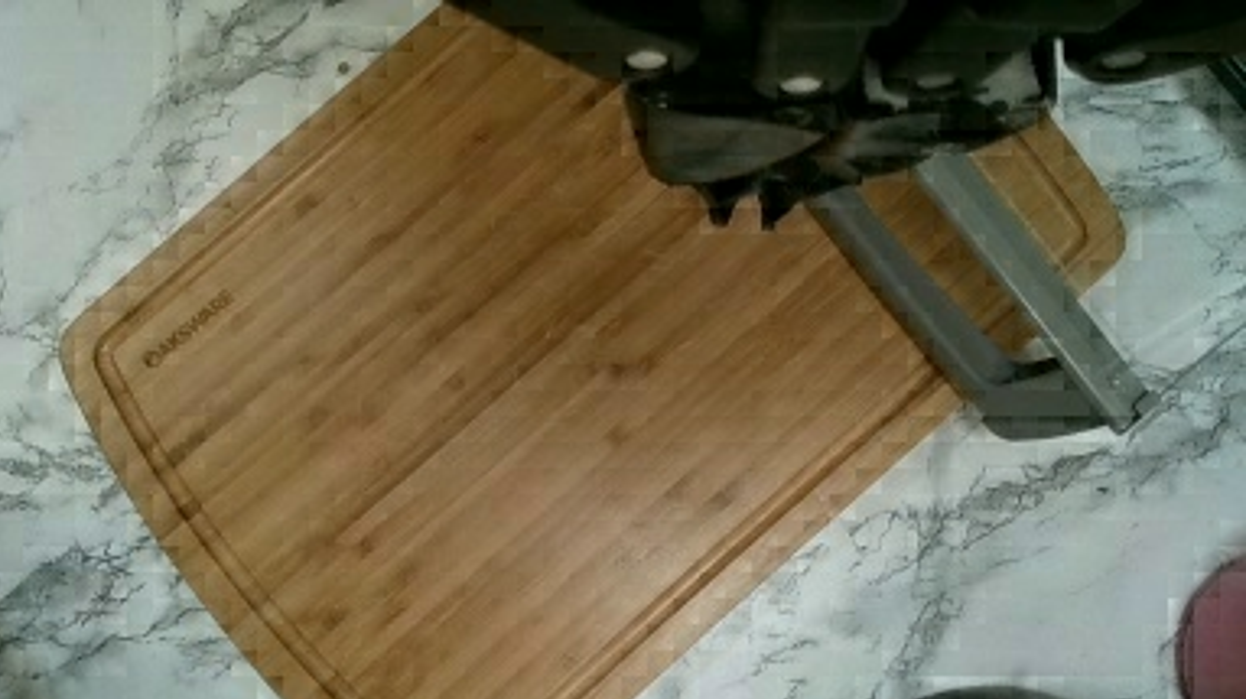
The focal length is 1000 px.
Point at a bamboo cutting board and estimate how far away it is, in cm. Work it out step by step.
Pixel: (492, 408)
Edges: (278, 146), (697, 635)
Apparent span = √((697 − 278)² + (635 − 146)²) = 644 px
Physical span ≈ 29.2 cm
Depth = focal length × physical span ÷ apparent span = 1000 × 29.2 ÷ 644 = 45.3 cm
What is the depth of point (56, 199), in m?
0.475
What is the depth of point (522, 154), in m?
0.462
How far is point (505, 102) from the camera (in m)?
0.466
